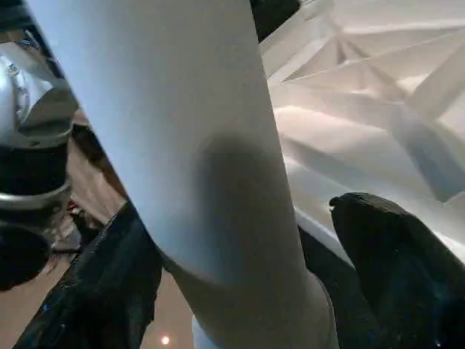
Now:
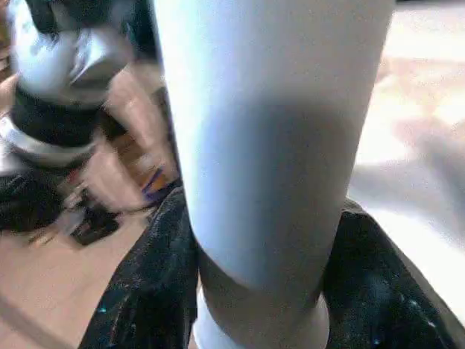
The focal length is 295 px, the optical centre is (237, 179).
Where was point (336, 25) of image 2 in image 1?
[210, 53]
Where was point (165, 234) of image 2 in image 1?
on the gripper
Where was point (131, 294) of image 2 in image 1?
on the gripper
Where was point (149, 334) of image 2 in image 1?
on the gripper
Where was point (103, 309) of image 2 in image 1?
on the gripper
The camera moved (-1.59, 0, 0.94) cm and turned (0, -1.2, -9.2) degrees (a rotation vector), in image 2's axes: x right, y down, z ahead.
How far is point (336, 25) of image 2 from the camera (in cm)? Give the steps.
Same point in image 1: (210, 53)
Lens distortion: small
With the camera's turn undone = (210, 53) rotated by (0, 1.2, 9.2) degrees = (237, 51)
Shift in x = 237 - 336 = -99 px
Pixels from centre = 237 - 237 = 0 px
Depth = (focal length * move right - pixels from centre * move ahead) / shift = (295 * (-1.59) - 0 * 0.94) / (-99) = (-469.05 - 0) / (-99) = -469.05 / (-99) = 4.7 cm
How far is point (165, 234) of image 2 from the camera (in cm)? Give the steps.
Same point in image 1: it moves with the camera, so can't triangulate
Depth ≈ 7.5 cm
